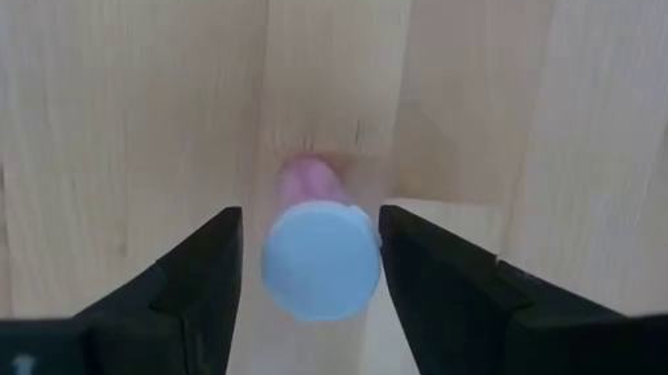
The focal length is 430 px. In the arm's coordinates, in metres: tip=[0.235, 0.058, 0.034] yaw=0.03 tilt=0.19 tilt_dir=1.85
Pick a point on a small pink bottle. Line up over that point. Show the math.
Small pink bottle: pixel (313, 255)
Going straight down, the gripper lands at: (312, 228)
Error right in the picture ≈ -0.001 m
Error up in the picture ≈ -0.001 m
Picture right, in the arm's axes = (cos(yaw), sin(yaw)) = (cos(0.03), sin(0.03)) = (1.000, 0.030)
Picture up, in the arm's axes = (-sin(yaw), cos(yaw)) = (-0.030, 1.000)
Move = error right × picture right + error up × picture up = -0.001 × (1.000, 0.030) + (-0.001) × (-0.030, 1.000) = (-0.001, -0.001) m
New position = tip + move = (0.235, 0.058) + (-0.001, -0.001) = (0.234, 0.057) m
Distance to move = √((-0.001)² + (-0.001)²) = 0.001 m
Lined up already (within 0.02 m)? 0.001 < 0.02, so yes
